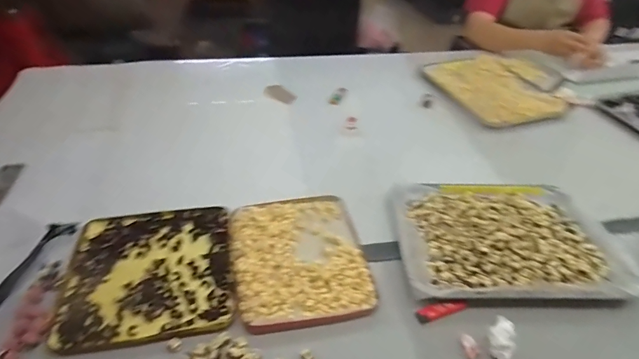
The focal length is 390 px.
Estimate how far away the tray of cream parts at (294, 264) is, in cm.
61.0
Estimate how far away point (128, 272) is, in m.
0.57
